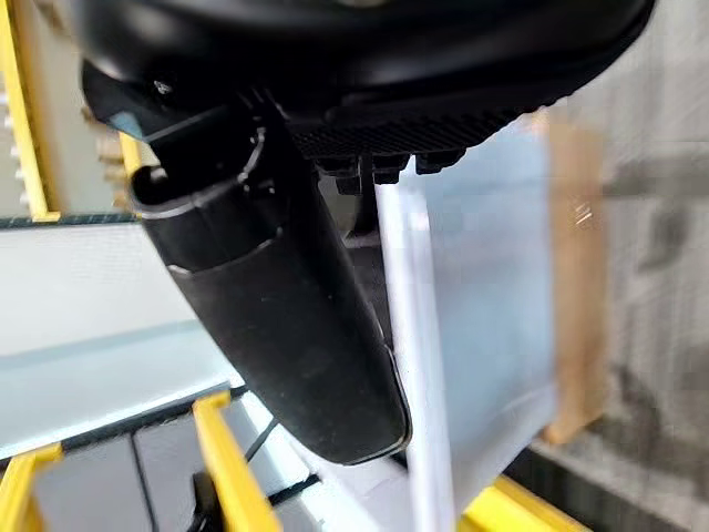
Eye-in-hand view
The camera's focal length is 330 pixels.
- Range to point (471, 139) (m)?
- 0.071 meters
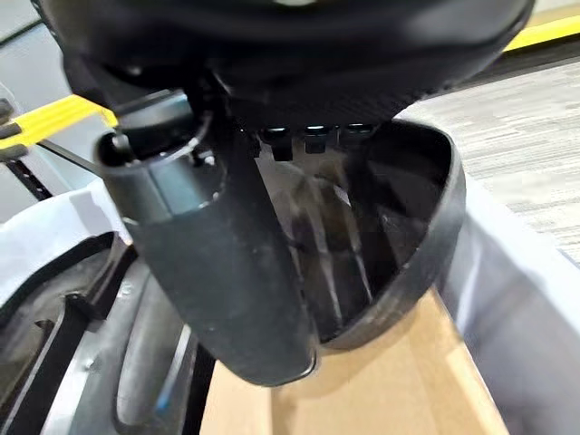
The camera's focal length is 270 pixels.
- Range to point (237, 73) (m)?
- 0.048 meters
